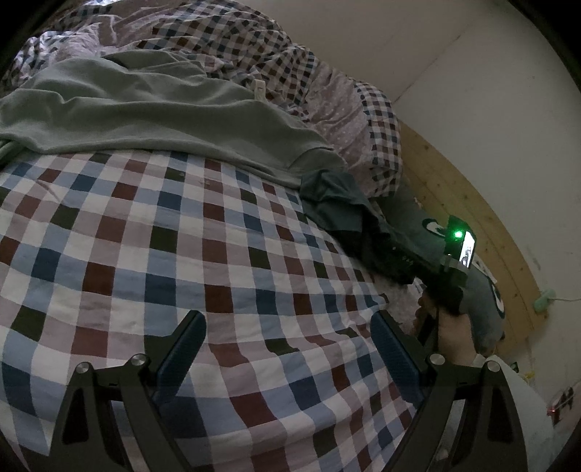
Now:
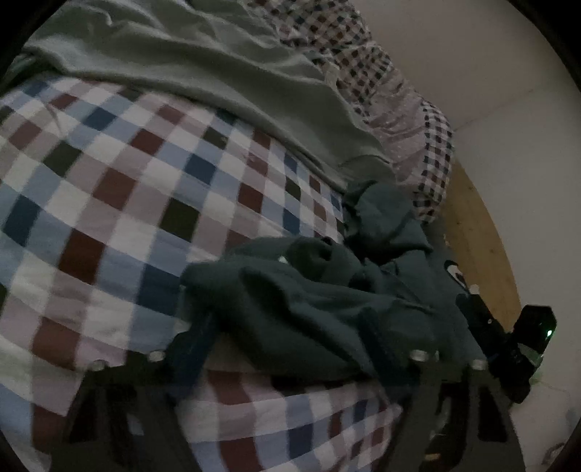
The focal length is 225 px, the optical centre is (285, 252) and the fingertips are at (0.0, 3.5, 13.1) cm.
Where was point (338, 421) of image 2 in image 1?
[343, 375]
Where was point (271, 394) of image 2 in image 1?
[265, 354]
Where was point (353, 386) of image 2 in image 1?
[349, 342]
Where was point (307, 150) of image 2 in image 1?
[254, 162]
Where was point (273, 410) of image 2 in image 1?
[271, 367]
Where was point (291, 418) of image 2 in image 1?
[290, 373]
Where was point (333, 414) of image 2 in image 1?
[332, 368]
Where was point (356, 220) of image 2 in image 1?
[315, 208]
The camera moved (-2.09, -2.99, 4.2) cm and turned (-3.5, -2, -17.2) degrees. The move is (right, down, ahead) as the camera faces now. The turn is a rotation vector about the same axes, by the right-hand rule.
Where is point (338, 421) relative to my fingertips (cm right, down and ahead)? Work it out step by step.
In image 1: (343, 375)
Lens distortion: too large to triangulate
Estimated depth ≈ 15.0 cm
Right of the camera ≈ 4.6 cm
Down from the camera ≈ 14.7 cm
Offset = (right, down, depth) − fingertips = (4.6, 14.7, 15.0) − (0.0, 3.5, 13.1) = (4.6, 11.2, 1.9) cm
Would closing now pinch that exact spot? no
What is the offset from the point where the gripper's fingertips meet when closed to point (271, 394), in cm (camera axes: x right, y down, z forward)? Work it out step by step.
In image 1: (265, 354)
Lens distortion: too large to triangulate
Estimated depth ≈ 12.7 cm
Right of the camera ≈ -1.0 cm
Down from the camera ≈ 9.4 cm
Offset = (right, down, depth) − fingertips = (-1.0, 9.4, 12.7) − (0.0, 3.5, 13.1) = (-1.0, 5.9, -0.4) cm
Would closing now pinch that exact spot? no
